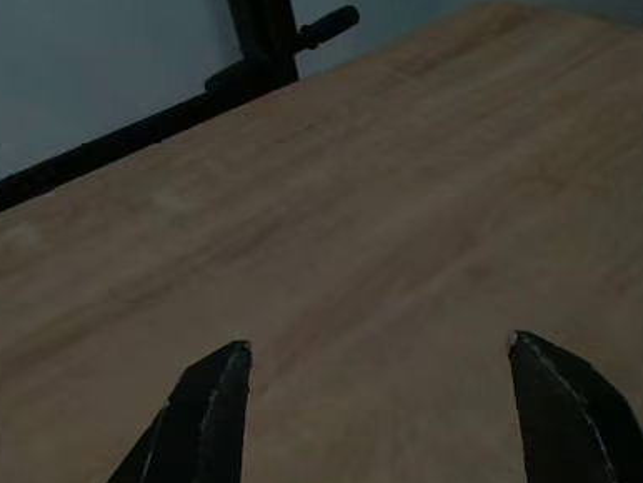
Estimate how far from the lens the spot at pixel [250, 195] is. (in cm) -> I'd say 40.9 centimetres.
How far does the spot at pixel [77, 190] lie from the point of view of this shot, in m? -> Approximately 0.449 metres.
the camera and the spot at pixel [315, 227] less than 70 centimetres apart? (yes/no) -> yes
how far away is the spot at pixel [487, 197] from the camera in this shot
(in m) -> About 0.370 metres from the camera.
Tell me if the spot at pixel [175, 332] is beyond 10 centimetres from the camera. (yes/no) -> yes
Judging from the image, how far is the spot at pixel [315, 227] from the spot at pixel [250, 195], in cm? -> That's roughly 5.6 centimetres.
